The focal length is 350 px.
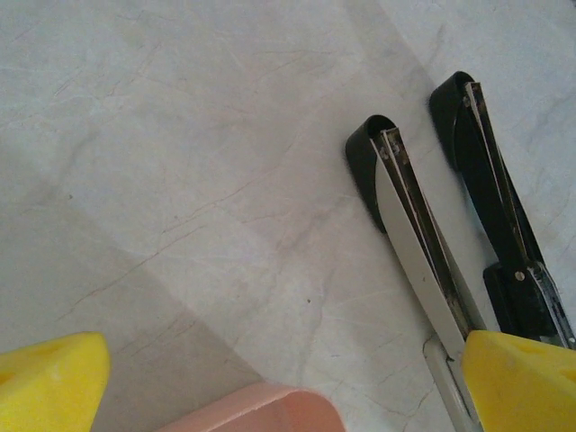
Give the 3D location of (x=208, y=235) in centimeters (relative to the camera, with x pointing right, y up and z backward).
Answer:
(-3.7, -0.9, -17.6)

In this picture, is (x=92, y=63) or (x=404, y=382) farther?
(x=404, y=382)

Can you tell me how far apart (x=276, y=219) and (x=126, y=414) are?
0.369ft

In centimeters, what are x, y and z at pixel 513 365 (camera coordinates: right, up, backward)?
(4.9, -3.2, -7.4)

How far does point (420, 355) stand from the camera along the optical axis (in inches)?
8.35

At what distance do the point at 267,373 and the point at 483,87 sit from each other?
0.285 metres

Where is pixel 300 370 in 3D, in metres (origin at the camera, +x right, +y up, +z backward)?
(0.009, -0.078, -0.180)

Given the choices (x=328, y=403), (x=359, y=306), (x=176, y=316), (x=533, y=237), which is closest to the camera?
(x=328, y=403)

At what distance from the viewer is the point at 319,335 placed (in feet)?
0.619

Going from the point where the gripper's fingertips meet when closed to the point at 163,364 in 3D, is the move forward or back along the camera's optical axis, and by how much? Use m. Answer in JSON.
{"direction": "forward", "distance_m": 0.063}

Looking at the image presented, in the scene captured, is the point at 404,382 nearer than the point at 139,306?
No

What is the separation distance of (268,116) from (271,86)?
0.78 inches

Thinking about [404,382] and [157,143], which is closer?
[157,143]

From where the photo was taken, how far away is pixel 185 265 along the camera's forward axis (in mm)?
168

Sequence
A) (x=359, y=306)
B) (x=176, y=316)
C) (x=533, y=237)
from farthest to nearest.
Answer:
1. (x=533, y=237)
2. (x=359, y=306)
3. (x=176, y=316)

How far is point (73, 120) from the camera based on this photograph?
0.162 metres

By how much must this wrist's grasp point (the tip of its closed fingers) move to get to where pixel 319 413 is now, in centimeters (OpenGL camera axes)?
(1.4, -4.6, -5.3)

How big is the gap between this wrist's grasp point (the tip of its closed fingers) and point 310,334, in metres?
0.099

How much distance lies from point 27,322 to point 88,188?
6.0 centimetres

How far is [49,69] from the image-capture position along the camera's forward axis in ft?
0.531

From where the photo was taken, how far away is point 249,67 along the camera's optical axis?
0.675 feet

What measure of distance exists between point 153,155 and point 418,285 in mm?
162

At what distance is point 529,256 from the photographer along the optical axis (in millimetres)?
229

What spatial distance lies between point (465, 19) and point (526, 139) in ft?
0.385

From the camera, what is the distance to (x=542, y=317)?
22.6cm

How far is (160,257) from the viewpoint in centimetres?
16.4

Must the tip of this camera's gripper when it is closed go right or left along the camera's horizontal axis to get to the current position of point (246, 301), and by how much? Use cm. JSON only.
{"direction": "left", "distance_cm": 1.9}
